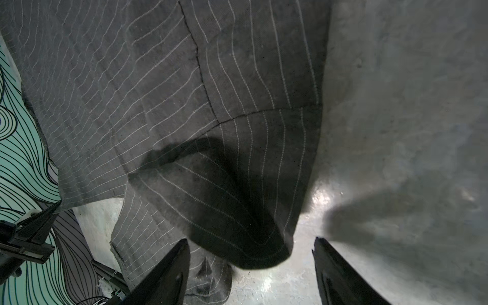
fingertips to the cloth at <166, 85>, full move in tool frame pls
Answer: left: 61 mm, then up: 70 mm, then forward: 75 mm
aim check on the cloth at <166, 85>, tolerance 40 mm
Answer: no
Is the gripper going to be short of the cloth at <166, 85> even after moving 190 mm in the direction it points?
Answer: no
